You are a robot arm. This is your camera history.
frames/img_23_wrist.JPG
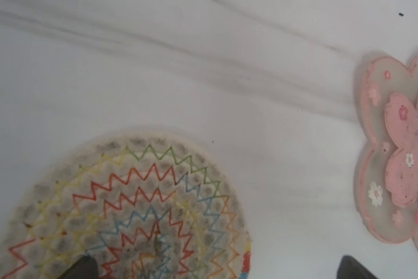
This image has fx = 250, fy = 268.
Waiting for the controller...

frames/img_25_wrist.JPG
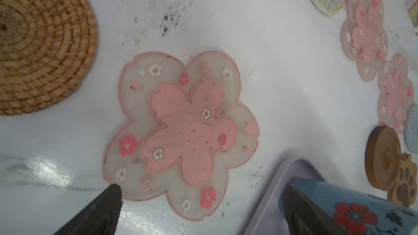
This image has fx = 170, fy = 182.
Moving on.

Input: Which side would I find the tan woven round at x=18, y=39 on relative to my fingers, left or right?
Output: Left.
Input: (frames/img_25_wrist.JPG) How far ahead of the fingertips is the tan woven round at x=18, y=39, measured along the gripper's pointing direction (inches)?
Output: About 2.2 inches.
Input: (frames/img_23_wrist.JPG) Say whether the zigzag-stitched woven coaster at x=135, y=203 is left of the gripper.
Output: Yep.
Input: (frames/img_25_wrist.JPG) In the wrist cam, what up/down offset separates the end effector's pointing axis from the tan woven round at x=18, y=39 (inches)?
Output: Up: 2.8 inches.
